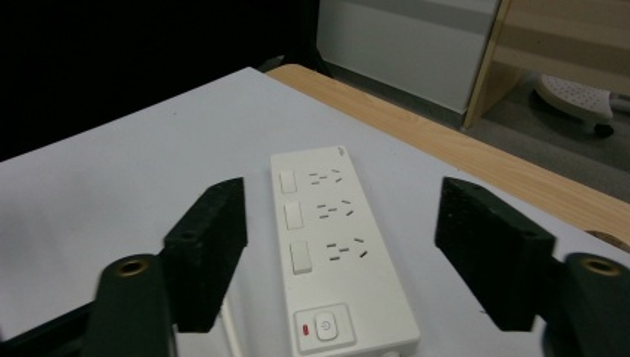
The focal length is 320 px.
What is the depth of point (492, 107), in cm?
160.9
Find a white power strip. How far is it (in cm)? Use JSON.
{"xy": [348, 310], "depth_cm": 22.3}
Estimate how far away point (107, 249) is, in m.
0.30
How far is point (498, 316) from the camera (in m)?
0.08
